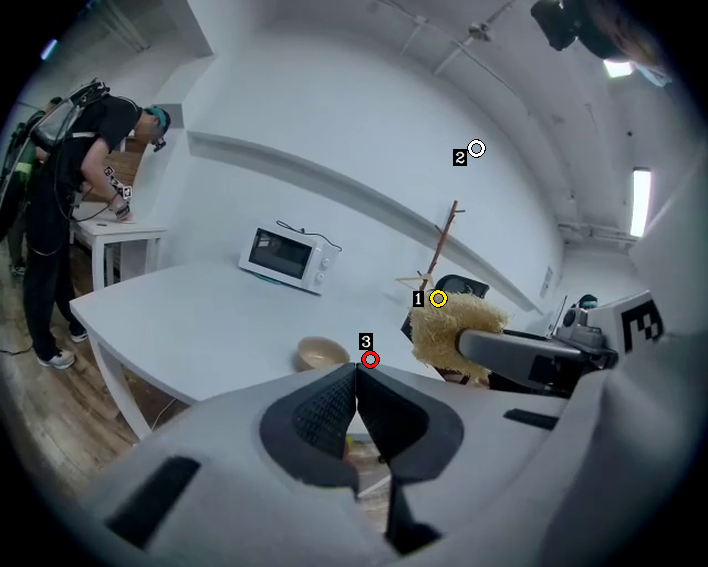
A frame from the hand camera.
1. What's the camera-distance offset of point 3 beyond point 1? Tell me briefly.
The additional distance from the camera to point 3, beyond point 1, is 30.7 centimeters.
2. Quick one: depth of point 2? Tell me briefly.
The distance between the lens and point 2 is 110.5 centimeters.
